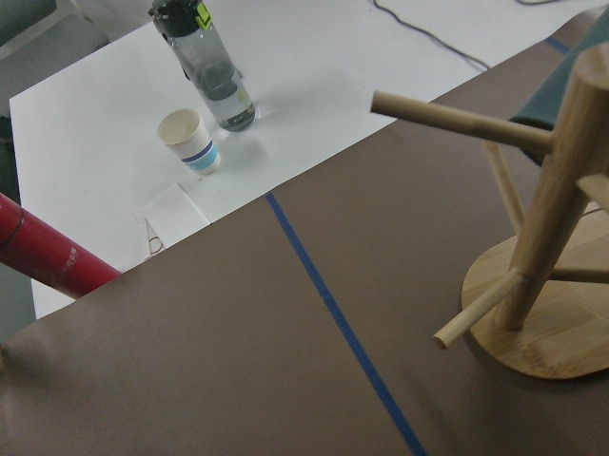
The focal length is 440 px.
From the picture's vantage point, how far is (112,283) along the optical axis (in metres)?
0.524

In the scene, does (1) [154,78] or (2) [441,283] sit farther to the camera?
(1) [154,78]

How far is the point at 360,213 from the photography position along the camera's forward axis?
1.586 ft

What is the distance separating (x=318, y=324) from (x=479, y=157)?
9.88 inches

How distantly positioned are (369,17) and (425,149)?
42.8cm

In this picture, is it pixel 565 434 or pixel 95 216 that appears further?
pixel 95 216

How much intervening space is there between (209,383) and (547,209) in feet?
1.125

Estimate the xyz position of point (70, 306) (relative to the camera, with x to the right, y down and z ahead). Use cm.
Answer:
(-27.7, 9.0, 52.3)

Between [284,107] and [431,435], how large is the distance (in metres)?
0.556

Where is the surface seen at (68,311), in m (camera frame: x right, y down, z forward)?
(-0.277, 0.095, 0.519)

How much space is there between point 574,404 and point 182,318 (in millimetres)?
370

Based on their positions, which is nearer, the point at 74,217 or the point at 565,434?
the point at 565,434

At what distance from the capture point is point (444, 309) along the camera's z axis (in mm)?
409

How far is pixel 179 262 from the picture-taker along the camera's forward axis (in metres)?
0.514

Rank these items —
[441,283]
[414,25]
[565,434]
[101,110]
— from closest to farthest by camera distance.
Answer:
1. [565,434]
2. [441,283]
3. [414,25]
4. [101,110]

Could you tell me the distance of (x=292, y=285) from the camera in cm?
46.1

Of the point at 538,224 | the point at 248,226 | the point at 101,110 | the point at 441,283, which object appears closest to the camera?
the point at 538,224

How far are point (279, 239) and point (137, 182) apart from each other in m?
0.376

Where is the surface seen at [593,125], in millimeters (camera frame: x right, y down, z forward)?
(104, -38, 159)

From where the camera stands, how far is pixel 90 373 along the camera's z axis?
0.471 metres

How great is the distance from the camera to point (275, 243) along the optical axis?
0.492m

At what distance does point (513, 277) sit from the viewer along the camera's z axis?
276 millimetres

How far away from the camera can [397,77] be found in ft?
2.353
